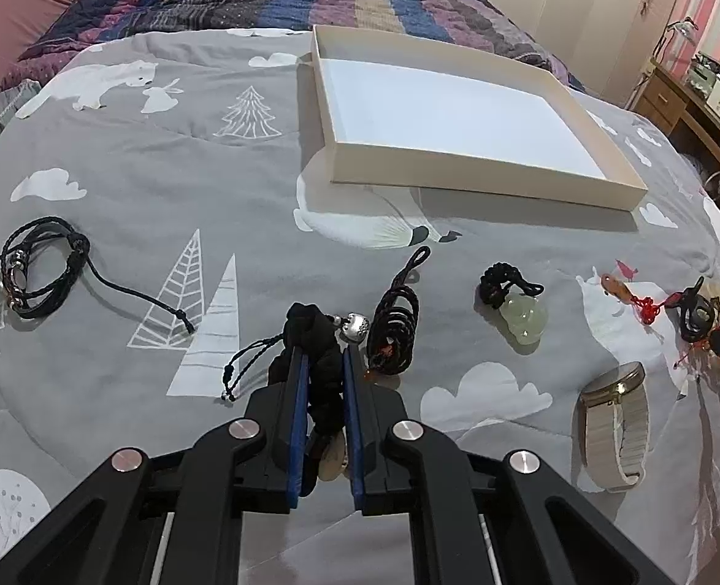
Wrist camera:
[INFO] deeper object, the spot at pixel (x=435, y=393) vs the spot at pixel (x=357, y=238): spot at pixel (x=357, y=238)
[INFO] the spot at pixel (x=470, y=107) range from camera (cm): 36
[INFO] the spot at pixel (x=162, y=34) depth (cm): 36
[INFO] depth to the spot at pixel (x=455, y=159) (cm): 24
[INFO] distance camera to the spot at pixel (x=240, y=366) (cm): 17
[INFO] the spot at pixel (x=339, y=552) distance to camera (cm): 14
